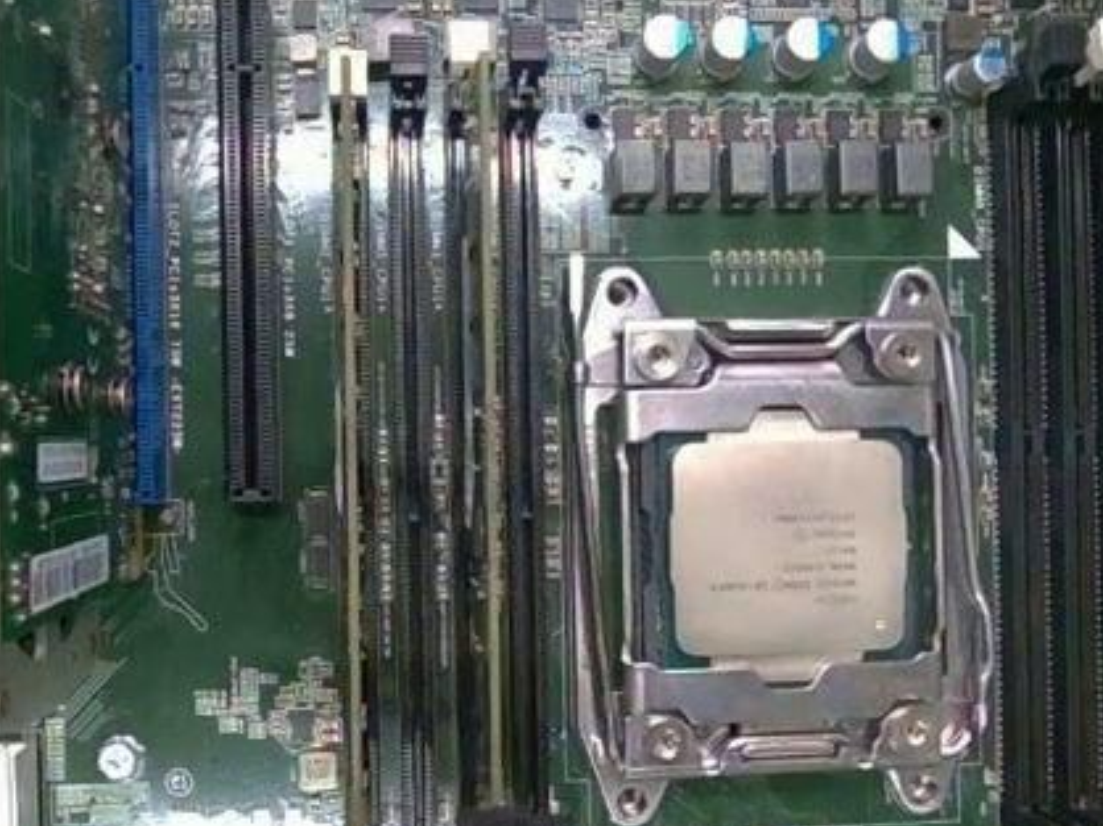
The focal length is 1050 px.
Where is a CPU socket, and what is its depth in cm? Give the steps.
Position in the image: (779, 608)
Edges: (568, 543), (972, 528)
Size in pixels = sqrt((972 - 568)^2 + (543 - 528)^2) = 404 px
True size ≈ 7.6 cm
Depth = focal length * true size / size in pixels = 1050 * 7.6 / 404 = 19.8 cm
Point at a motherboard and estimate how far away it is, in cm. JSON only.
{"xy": [310, 336], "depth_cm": 19.0}
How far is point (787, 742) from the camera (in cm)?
19.0
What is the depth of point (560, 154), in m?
0.19
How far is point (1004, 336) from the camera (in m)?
0.20
